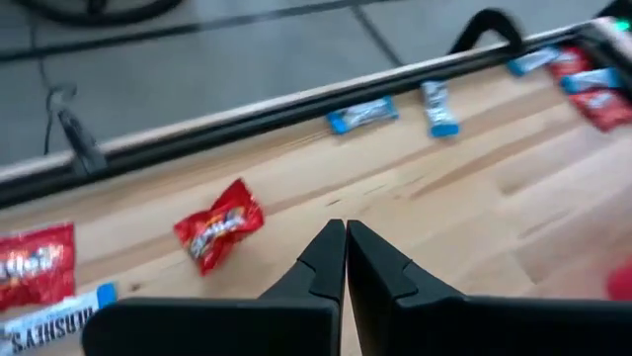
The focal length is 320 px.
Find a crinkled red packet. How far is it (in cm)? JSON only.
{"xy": [36, 250], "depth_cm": 26.6}
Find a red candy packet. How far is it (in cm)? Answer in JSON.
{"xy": [604, 107], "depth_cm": 48.6}
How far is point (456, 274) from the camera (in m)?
0.33
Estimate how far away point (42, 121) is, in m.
1.28
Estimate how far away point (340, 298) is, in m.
0.06
